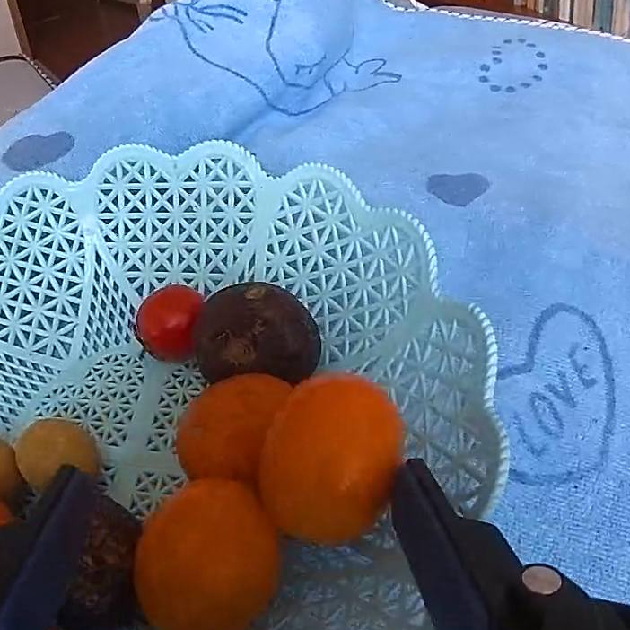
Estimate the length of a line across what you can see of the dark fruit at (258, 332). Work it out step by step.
Physical size ~ 4.0 cm
Edge pixels: (194, 331), (318, 333)
Apparent size = sqrt((318 - 194)**2 + (333 - 331)**2) = 124 px
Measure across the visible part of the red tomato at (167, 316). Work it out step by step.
Physical size ~ 2.7 cm
Edge pixels: (158, 357), (175, 284)
Apparent size = sqrt((175 - 158)**2 + (357 - 284)**2) = 75 px
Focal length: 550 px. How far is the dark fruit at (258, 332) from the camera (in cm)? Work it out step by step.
Depth = focal length * physical size / apparent size = 550 * 4.0 / 124 = 17.7 cm
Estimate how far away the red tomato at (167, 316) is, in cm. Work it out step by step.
Depth = focal length * physical size / apparent size = 550 * 2.7 / 75 = 19.8 cm
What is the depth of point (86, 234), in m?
0.22
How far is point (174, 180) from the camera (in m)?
0.21
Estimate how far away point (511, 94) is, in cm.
31.3
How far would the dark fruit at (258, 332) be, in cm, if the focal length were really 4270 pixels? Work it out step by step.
Depth = focal length * physical size / apparent size = 4270 * 4.0 / 124 = 137.7 cm
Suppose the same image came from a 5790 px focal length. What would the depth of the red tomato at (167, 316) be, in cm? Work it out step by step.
Depth = focal length * physical size / apparent size = 5790 * 2.7 / 75 = 208.4 cm
